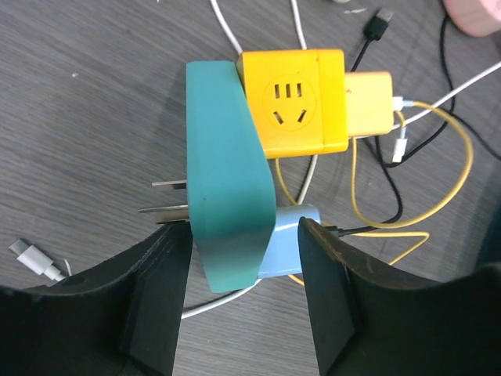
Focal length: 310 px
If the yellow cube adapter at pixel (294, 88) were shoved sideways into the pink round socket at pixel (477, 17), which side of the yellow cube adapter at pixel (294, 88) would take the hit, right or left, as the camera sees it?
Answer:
Right
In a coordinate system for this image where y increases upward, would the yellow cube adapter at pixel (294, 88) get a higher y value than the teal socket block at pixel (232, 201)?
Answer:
Yes
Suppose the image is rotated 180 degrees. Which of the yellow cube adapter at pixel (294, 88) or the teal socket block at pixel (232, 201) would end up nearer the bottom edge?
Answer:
The yellow cube adapter
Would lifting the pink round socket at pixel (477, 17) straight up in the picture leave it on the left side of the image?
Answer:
No
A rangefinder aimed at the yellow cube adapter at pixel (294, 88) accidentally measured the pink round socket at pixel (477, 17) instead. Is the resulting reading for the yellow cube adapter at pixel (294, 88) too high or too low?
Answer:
Too high
